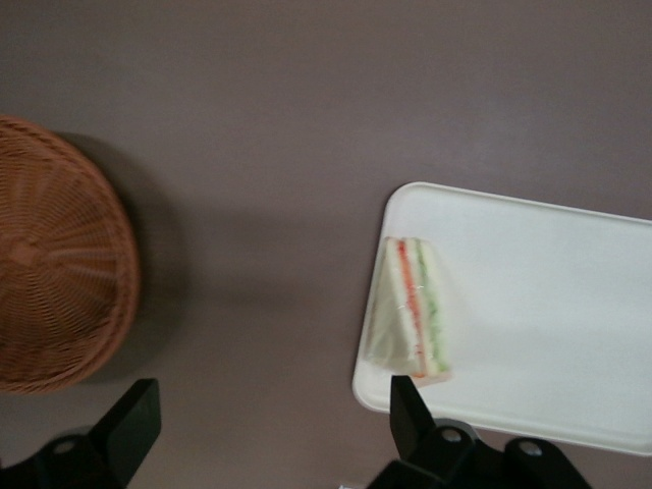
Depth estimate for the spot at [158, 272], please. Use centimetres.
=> approximately 45.0 cm
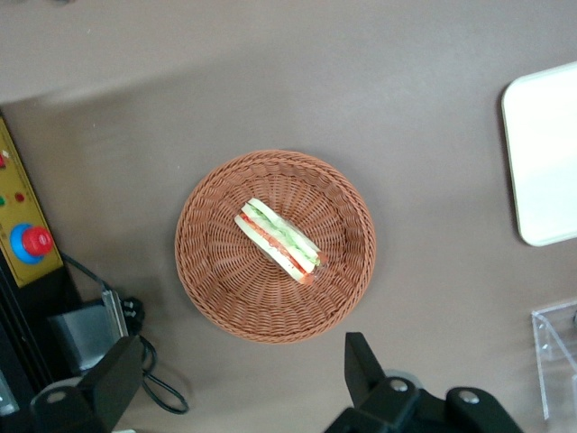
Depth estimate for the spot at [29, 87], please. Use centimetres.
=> approximately 50.9 cm
